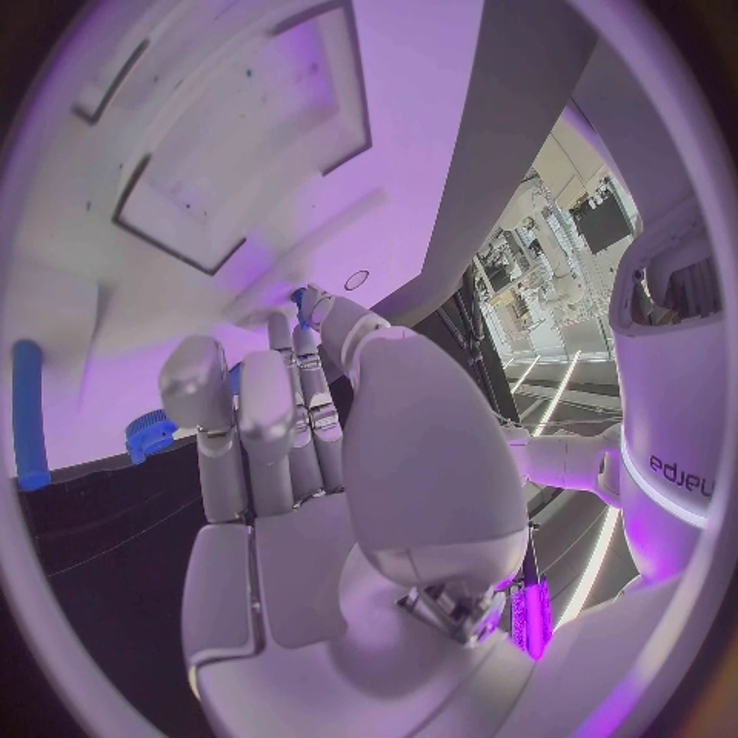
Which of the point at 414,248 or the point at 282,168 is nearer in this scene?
the point at 282,168

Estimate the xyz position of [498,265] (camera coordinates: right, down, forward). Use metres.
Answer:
(2.109, -1.274, 2.645)

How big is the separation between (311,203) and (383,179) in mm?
40

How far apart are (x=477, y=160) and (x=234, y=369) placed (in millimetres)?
228

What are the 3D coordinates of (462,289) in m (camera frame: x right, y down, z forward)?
(0.342, -0.215, 0.643)

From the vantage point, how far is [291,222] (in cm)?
8.2

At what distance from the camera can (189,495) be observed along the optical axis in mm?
561

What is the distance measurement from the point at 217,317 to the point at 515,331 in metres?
3.683

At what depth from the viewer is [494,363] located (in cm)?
115.5

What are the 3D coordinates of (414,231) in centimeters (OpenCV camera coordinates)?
(4.2, -8.9, 15.1)

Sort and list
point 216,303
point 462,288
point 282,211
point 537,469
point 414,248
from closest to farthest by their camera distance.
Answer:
point 282,211
point 216,303
point 414,248
point 537,469
point 462,288

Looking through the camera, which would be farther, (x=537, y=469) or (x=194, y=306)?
(x=537, y=469)

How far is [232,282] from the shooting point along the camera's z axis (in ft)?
0.296

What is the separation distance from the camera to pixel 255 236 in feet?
0.249

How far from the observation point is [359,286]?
176mm

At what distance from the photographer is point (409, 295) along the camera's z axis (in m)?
0.312

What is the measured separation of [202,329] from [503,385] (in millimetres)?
1450

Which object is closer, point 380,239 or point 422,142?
point 422,142

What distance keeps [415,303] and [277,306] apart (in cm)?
31.3

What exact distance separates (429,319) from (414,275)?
44.9 centimetres

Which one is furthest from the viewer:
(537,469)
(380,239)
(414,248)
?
(537,469)

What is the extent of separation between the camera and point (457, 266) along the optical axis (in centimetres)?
32.0

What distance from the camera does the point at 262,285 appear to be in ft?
0.343
